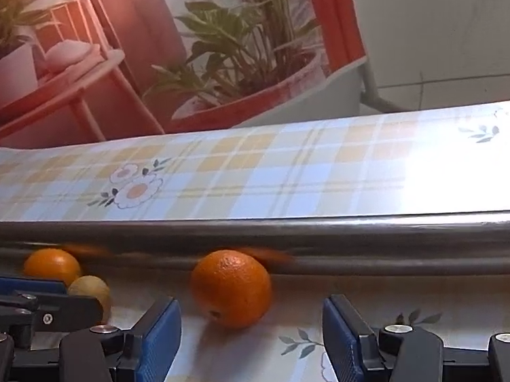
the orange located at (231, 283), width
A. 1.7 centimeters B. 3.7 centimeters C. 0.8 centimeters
B. 3.7 centimeters
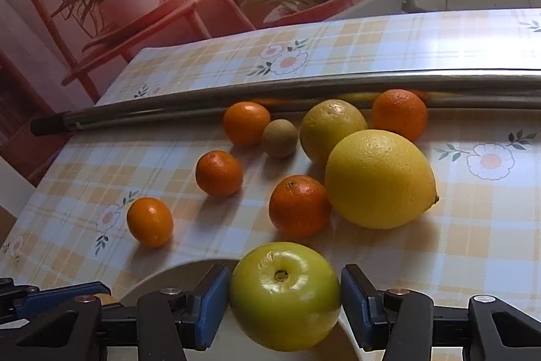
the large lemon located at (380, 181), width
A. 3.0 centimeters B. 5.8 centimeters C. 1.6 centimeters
B. 5.8 centimeters
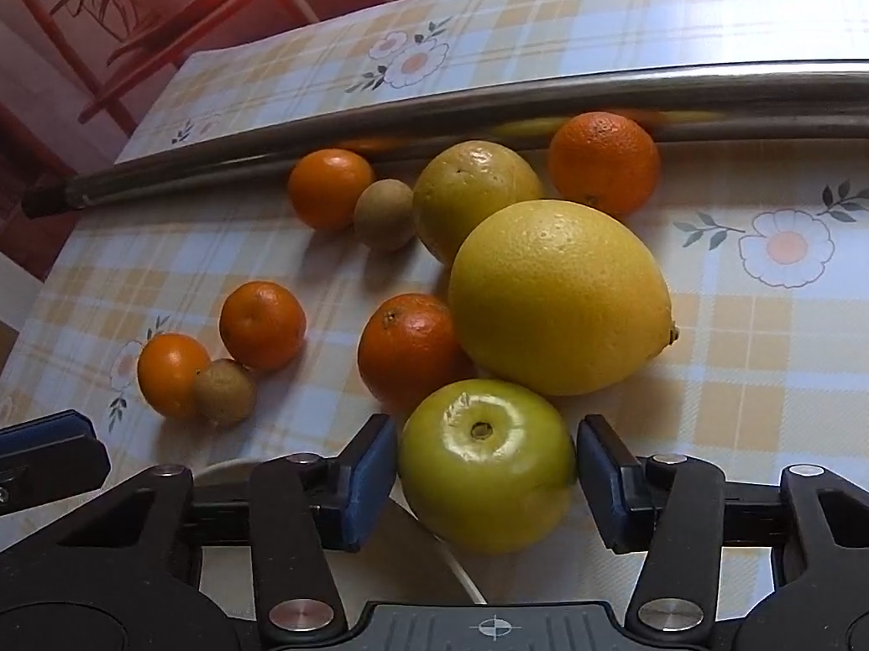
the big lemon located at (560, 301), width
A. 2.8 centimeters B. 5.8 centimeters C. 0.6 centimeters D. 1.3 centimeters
B. 5.8 centimeters
